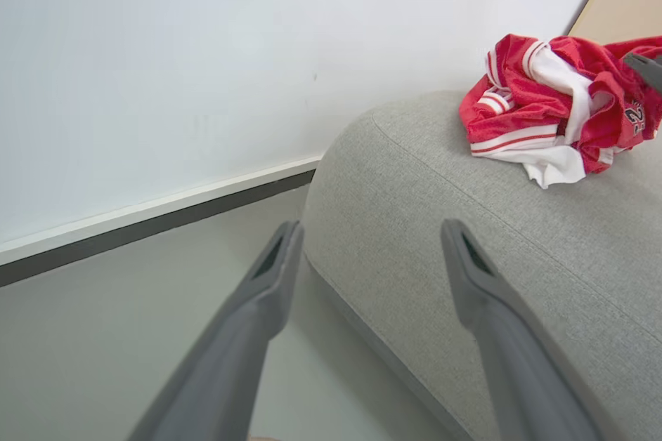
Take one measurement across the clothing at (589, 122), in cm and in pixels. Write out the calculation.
Physical size: about 14.5 cm
Edge pixels: (589, 172), (590, 40)
Apparent size = sqrt((590 - 589)^2 + (172 - 40)^2) = 132 px
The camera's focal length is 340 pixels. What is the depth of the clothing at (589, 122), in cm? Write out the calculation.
Distance = focal length * physical size / apparent size = 340 * 14.5 / 132 = 37.3 cm
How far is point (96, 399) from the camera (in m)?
0.383
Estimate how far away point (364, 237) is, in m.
0.397
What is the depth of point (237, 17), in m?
0.452
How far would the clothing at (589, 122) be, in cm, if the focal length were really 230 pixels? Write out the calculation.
Distance = focal length * physical size / apparent size = 230 * 14.5 / 132 = 25.3 cm
